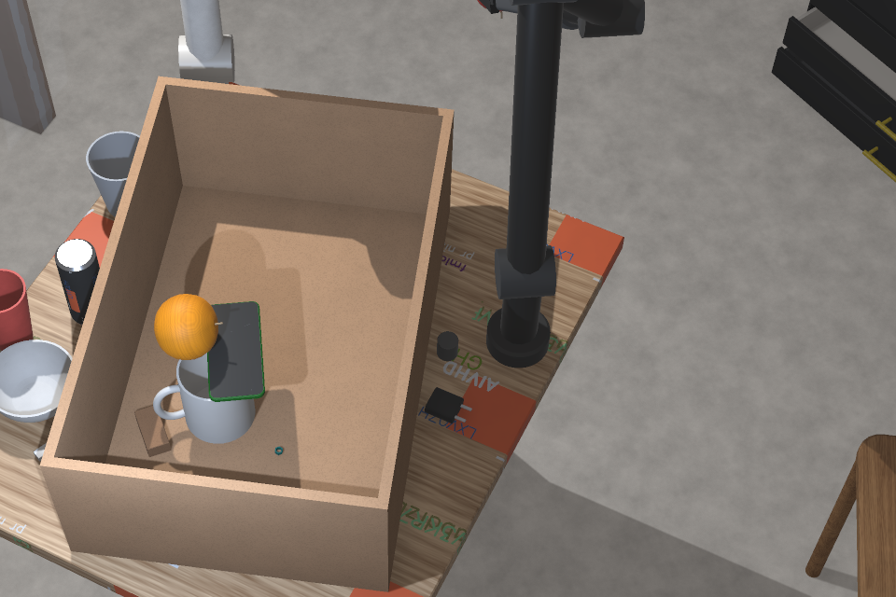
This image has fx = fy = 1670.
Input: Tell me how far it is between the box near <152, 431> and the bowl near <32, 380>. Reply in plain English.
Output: It's about 0.19 metres.
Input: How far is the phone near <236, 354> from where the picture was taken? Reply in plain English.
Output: It's about 2.11 metres away.
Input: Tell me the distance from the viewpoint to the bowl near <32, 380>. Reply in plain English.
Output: The depth is 2.22 metres.
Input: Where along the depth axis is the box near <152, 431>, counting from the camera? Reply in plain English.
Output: Roughly 2.16 metres from the viewpoint.
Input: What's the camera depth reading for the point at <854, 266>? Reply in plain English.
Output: 3.46 metres from the camera.
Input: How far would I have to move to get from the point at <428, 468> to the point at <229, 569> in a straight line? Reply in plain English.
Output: roughly 0.29 metres
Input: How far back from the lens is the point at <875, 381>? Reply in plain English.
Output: 3.30 metres from the camera.
